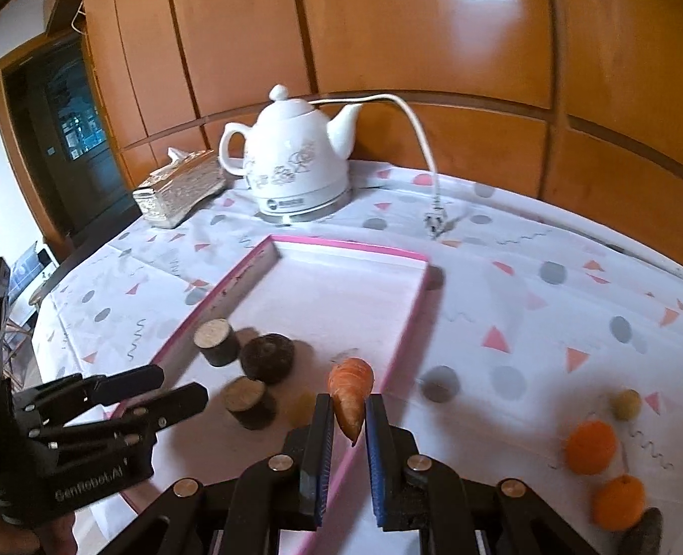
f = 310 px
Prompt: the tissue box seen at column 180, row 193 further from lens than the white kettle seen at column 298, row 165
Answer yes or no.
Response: yes

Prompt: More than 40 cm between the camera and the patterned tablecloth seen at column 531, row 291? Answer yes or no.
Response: no

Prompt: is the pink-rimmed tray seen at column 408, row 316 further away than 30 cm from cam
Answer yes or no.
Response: no

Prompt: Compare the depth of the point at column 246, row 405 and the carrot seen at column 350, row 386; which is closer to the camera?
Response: Measured from the camera, the closer of the point at column 246, row 405 and the carrot seen at column 350, row 386 is the carrot seen at column 350, row 386.

